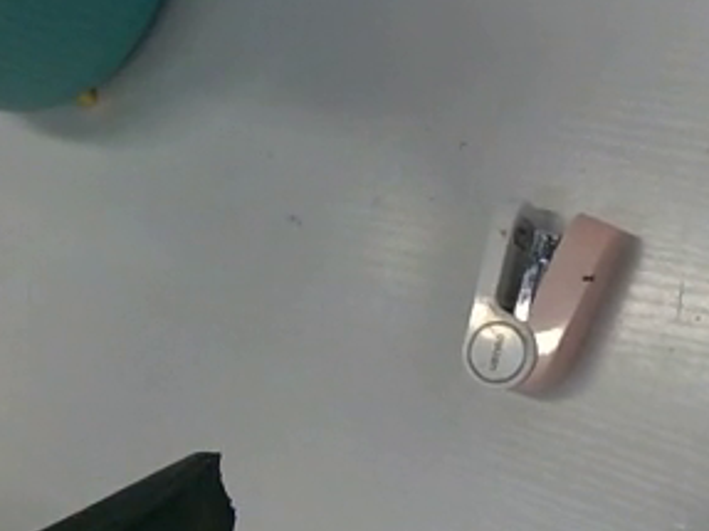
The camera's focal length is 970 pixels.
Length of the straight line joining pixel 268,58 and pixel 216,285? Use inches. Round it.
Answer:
4 inches.
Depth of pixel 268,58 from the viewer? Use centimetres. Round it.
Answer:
42 centimetres.
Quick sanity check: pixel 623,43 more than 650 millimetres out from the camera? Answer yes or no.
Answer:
No.
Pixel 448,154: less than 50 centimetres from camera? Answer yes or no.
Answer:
Yes.
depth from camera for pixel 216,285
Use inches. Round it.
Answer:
16 inches.
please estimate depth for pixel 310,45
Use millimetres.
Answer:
409 millimetres.
